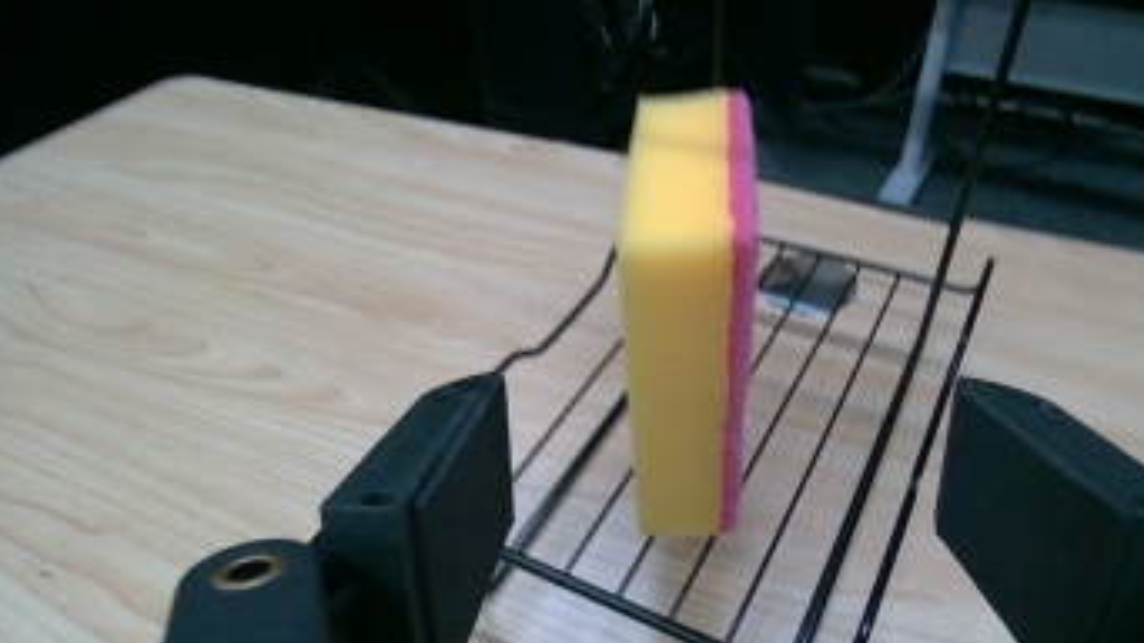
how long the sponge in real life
12cm
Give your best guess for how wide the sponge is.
3cm
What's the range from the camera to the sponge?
15cm
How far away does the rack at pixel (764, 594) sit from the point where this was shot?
25cm
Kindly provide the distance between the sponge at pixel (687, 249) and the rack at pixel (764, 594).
14cm
